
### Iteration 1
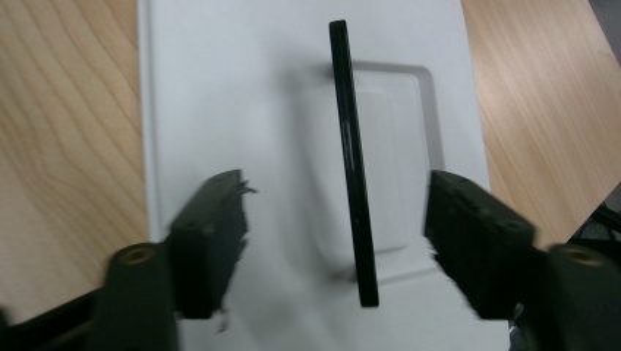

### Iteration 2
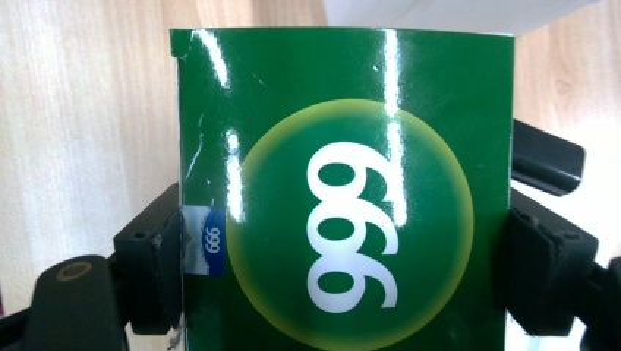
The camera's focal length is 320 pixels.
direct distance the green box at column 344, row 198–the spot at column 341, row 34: 3.6 cm
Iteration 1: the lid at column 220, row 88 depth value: 15.8 cm
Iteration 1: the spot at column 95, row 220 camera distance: 13.7 cm
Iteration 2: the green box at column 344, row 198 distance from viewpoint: 7.3 cm
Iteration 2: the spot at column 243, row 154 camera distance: 7.2 cm
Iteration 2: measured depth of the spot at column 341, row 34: 7.0 cm
